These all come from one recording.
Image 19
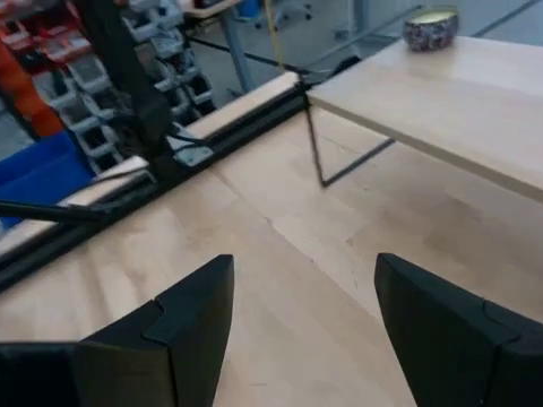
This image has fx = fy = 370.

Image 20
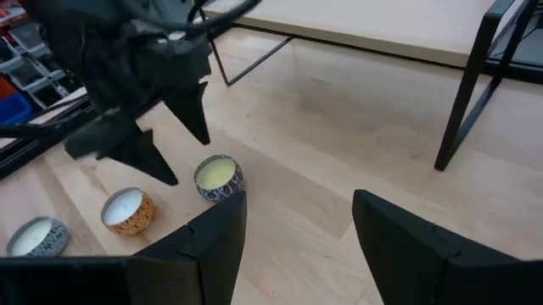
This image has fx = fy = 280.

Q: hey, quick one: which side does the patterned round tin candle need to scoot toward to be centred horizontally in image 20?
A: right
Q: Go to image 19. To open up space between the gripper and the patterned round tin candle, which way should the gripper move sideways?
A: left
